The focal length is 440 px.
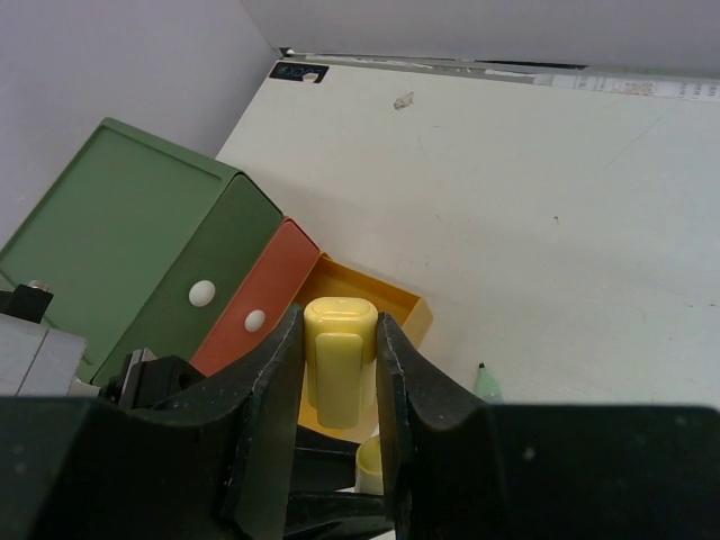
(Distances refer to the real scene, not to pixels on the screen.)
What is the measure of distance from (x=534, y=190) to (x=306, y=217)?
0.278 m

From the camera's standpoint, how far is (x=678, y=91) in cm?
46.7

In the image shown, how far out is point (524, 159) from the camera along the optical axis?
0.493 meters

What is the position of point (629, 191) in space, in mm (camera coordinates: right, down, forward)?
(269, -85, 436)

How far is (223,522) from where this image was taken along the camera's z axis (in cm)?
6.6

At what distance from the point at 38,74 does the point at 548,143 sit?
0.591 m

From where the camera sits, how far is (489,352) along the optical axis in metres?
0.425

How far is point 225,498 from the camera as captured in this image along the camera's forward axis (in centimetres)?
6.3

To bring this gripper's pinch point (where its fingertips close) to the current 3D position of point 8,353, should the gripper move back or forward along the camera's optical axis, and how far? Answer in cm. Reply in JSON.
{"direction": "back", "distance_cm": 4.8}

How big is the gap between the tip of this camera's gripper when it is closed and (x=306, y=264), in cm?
29.0

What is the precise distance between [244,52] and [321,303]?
0.724 metres

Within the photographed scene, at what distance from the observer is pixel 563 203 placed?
45.6 centimetres

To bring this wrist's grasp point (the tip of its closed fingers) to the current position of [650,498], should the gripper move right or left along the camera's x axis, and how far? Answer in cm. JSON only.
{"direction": "right", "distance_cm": 2.6}

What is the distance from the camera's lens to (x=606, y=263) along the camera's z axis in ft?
1.370

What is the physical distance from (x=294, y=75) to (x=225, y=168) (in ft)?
1.446

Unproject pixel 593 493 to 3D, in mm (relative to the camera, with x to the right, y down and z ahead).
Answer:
(16, 15, 30)

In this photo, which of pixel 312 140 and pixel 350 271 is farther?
pixel 312 140

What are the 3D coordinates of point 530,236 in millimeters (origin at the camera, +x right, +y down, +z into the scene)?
(176, -41, 455)

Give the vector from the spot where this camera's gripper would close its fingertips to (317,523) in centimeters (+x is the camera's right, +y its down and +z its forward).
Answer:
(-1.0, 7.9, 1.9)

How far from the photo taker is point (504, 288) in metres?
0.444

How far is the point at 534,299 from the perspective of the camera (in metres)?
0.429

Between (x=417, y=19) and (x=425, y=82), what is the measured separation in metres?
0.081

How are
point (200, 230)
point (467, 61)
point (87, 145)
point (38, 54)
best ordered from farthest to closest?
1. point (467, 61)
2. point (38, 54)
3. point (87, 145)
4. point (200, 230)

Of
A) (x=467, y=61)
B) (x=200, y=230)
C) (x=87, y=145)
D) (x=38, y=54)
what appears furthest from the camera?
(x=467, y=61)

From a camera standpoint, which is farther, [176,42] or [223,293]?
[176,42]

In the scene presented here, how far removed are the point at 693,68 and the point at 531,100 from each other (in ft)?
0.545
